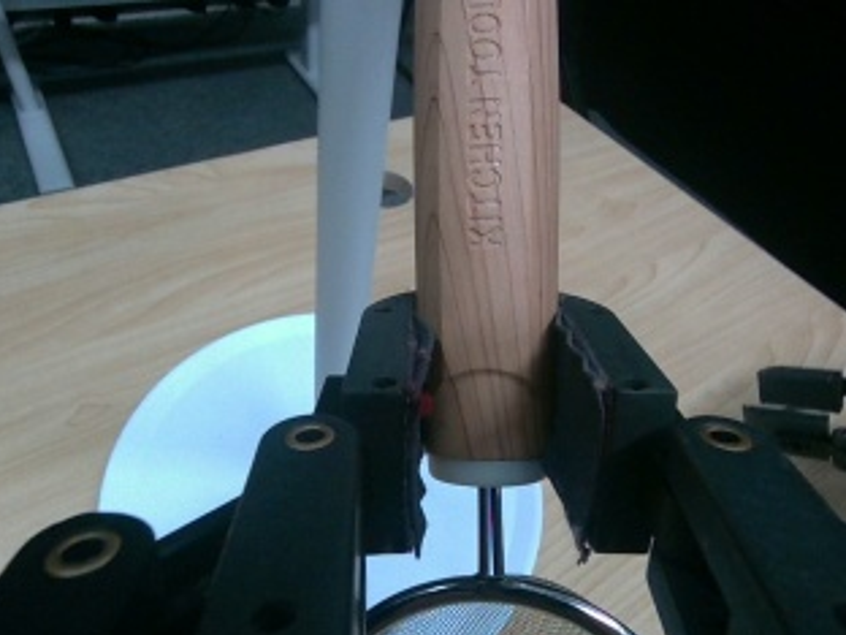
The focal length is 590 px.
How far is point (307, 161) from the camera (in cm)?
46.7
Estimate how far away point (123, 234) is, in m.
0.39
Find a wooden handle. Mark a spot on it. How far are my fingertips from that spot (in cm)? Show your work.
Where the fingertips would meet: pixel (481, 336), depth ≈ 11.2 cm
Wooden handle: pixel (486, 232), depth ≈ 9.6 cm
Ahead = object depth - fingertip depth = 9.6 - 11.2 = -1.6 cm
Right of the fingertips ≈ 0.0 cm
Down from the fingertips ≈ -1.7 cm
Distance = sqrt(ahead^2 + right^2 + down^2) = sqrt((-1.6)^2 + 0.0^2 + (-1.7)^2) = 2.3 cm
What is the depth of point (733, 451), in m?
0.07
